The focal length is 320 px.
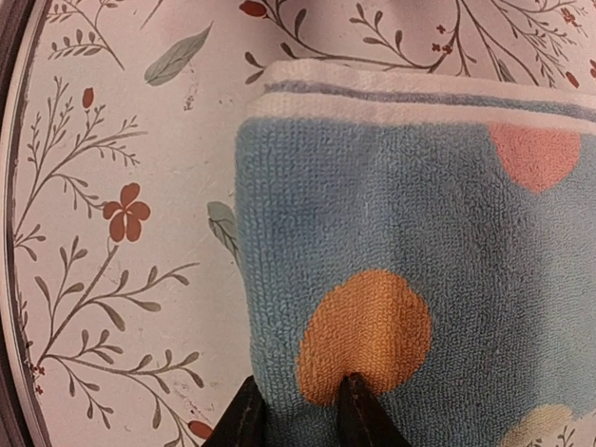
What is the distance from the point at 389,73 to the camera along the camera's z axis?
8.6cm

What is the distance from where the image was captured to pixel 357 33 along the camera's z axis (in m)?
0.102

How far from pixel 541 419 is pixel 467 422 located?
0.116 ft

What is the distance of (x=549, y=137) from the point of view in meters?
0.086

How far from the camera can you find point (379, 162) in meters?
0.086

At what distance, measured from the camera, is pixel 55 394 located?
0.305ft

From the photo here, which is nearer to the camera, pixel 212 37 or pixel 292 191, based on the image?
pixel 292 191

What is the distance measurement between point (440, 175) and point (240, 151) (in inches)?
2.20

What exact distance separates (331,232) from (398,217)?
0.069 feet

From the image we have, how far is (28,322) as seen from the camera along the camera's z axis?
0.094 meters

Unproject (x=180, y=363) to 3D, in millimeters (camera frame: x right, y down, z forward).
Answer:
(-39, 46, 95)

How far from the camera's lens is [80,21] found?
9.9 centimetres

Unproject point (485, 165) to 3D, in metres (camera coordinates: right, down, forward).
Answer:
(0.056, -0.017, 0.086)

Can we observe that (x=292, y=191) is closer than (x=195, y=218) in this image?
Yes

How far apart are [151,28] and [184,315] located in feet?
0.346

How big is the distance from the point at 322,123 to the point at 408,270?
0.046 m

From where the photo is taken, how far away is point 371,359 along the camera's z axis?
0.084m

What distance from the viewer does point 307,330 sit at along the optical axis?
0.253ft

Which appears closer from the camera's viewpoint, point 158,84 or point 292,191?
point 292,191

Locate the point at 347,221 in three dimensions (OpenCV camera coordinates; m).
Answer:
(0.013, 0.000, 0.082)

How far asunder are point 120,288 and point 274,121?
2.91 inches
